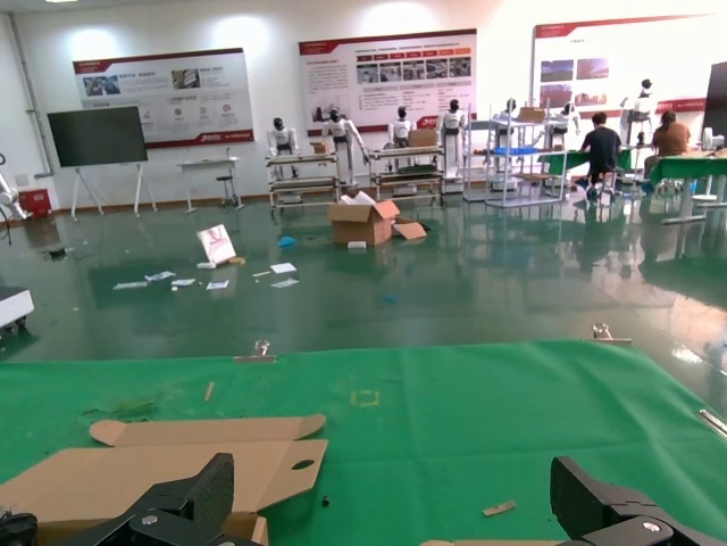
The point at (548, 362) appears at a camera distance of 0.69 m.
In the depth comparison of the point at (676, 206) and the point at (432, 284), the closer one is the point at (432, 284).
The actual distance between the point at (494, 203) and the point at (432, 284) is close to 3.22 m.
